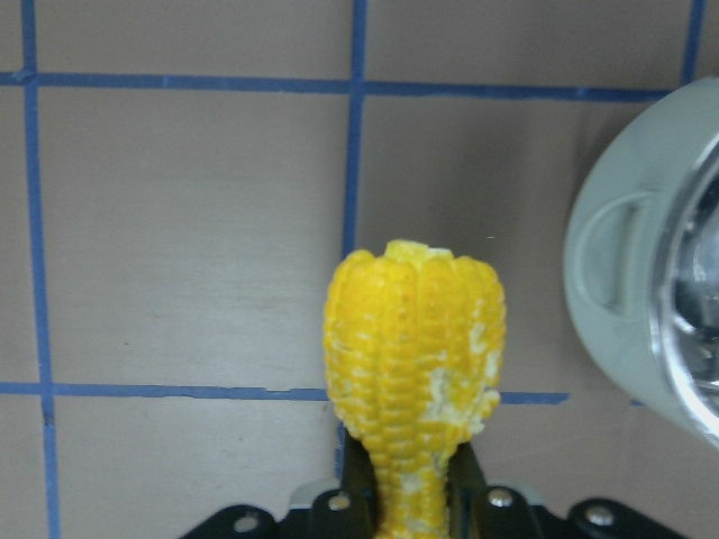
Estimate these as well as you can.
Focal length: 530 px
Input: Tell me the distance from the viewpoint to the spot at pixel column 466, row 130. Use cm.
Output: 36.6cm
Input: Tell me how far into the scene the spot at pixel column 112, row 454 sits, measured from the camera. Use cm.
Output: 42.0cm
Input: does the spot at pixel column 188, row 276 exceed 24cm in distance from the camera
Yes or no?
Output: Yes
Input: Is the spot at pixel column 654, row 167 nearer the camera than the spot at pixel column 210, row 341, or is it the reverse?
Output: The spot at pixel column 654, row 167
